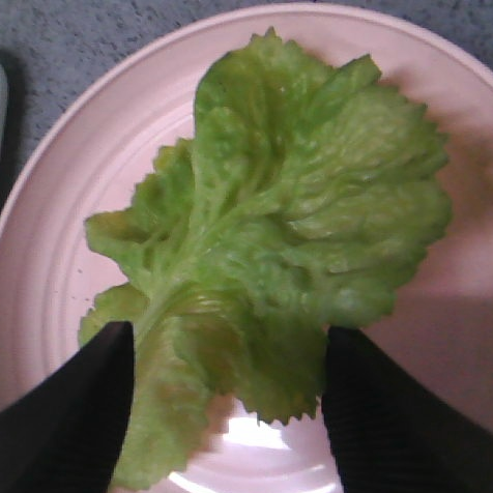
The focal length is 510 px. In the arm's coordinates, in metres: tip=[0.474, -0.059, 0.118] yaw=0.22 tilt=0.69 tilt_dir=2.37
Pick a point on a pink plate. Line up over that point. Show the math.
Pink plate: pixel (474, 326)
Going straight down, the gripper lands at: (279, 357)
Error right in the image: about 0.054 m
Error up in the image: about 0.011 m
Image right, in the arm's axes = (cos(yaw), sin(yaw)) = (cos(0.22), sin(0.22)) = (0.976, 0.218)
Image up, in the arm's axes = (-sin(yaw), cos(yaw)) = (-0.218, 0.976)
Move = error right * image right + error up * image up = 0.054 * (0.976, 0.218) + 0.011 * (-0.218, 0.976) = (0.050, 0.023) m
Goal = tip + move = (0.474, -0.059) + (0.050, 0.023) = (0.524, -0.036) m
Distance to move = sqrt(0.050^2 + 0.023^2) = 0.055 m
Lined up before the move (within 0.02 m)? 0.055 >= 0.02, so no
